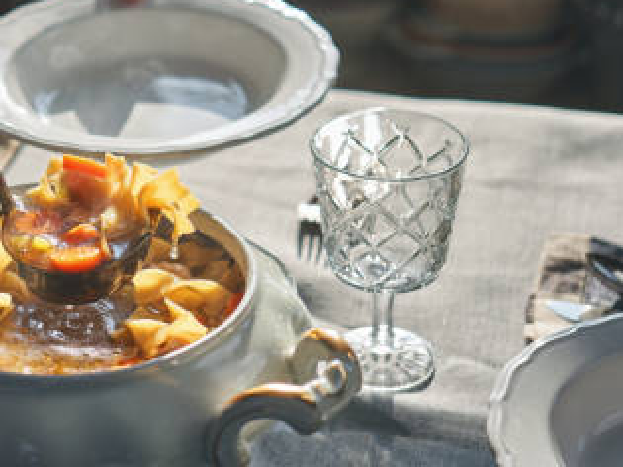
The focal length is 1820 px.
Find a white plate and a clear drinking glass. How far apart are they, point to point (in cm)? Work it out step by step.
White plate: pixel (145, 70), depth ≈ 118.5 cm
Clear drinking glass: pixel (388, 224), depth ≈ 92.7 cm
Difference across the image ≈ 15.0 cm
Depth difference = 118.5 − 92.7 = 25.8 cm
Straight-line distance = √(difference across the image² + depth difference²) = √(15.0² + 25.8²) = 29.8 cm
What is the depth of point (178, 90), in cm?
116.5
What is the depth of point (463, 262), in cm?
102.9
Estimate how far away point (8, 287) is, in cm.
85.5
